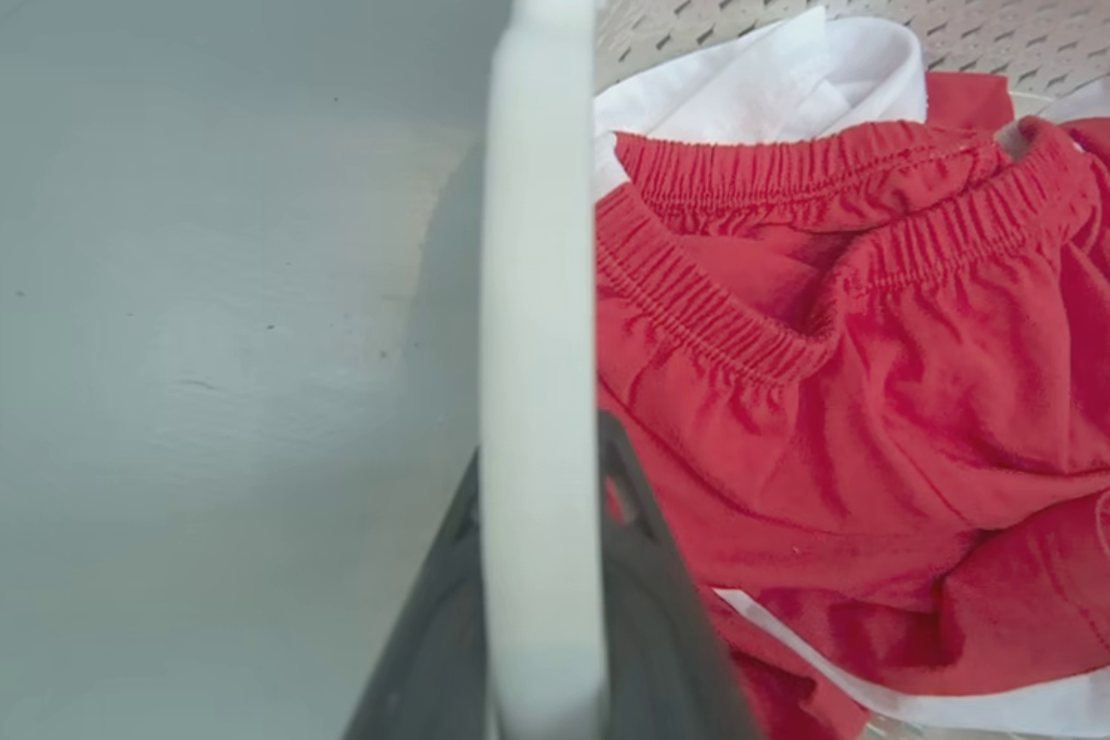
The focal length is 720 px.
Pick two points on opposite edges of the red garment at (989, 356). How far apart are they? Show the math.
True size: about 17.2 cm
Opposite edges: (944, 87), (1043, 680)
Size in the image = sqrt((1043 - 944)^2 + (680 - 87)^2) = 601 px
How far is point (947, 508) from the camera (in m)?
0.191
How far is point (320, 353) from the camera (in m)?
0.220
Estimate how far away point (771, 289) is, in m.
0.183
